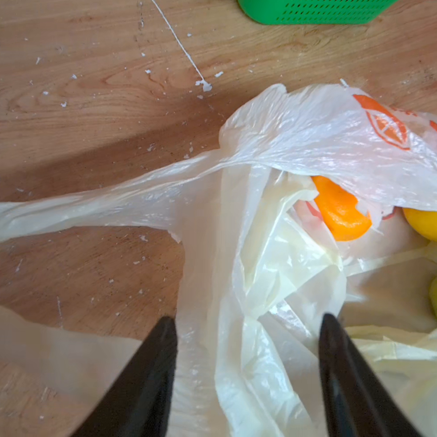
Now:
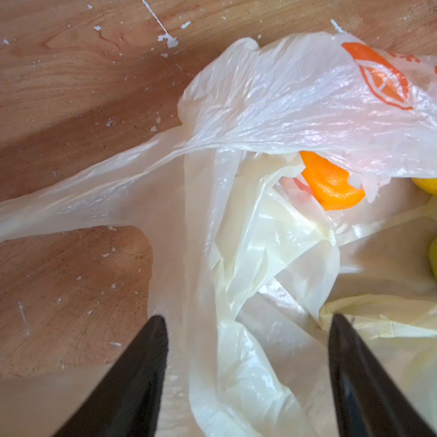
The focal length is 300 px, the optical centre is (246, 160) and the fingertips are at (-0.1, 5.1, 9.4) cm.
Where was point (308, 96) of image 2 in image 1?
[325, 131]
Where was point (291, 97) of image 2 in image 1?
[312, 130]
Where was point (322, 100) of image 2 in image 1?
[336, 135]
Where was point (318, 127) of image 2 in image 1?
[333, 156]
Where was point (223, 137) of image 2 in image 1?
[258, 156]
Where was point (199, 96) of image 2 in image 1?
[239, 125]
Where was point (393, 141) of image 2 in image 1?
[394, 174]
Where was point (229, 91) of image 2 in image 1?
[264, 121]
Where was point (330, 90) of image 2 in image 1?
[343, 128]
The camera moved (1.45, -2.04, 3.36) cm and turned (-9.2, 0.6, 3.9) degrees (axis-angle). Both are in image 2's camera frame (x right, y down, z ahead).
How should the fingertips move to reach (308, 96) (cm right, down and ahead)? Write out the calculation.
Match in image 1: (325, 131)
Lens distortion: small, but non-square pixels can throw off triangulation
Depth ≈ 15.9 cm
Right of the camera ≈ 3.3 cm
Down from the camera ≈ -3.1 cm
Offset = (right, down, depth) - fingertips = (3.3, -3.1, 15.9) - (-0.1, 5.1, 9.4) = (3.4, -8.2, 6.5) cm
Between the fingers? no
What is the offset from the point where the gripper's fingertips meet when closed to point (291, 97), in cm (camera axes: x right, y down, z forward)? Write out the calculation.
Match in image 1: (312, 130)
Lens distortion: small, but non-square pixels can throw off triangulation
Depth ≈ 15.6 cm
Right of the camera ≈ 2.4 cm
Down from the camera ≈ -3.0 cm
Offset = (right, down, depth) - fingertips = (2.4, -3.0, 15.6) - (-0.1, 5.1, 9.4) = (2.5, -8.1, 6.2) cm
Between the fingers? no
